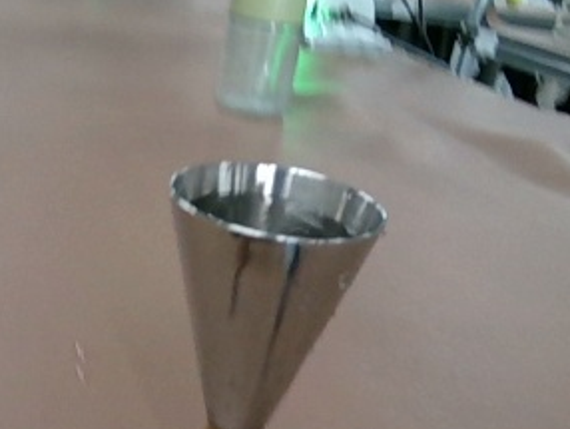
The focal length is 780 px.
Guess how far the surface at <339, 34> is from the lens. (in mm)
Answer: 1244
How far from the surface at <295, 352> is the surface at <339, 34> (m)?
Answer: 1.117
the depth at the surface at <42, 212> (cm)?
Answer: 43.3
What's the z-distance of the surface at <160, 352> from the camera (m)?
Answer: 0.316
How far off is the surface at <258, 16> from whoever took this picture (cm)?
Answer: 71.6
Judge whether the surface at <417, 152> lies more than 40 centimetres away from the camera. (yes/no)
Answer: yes
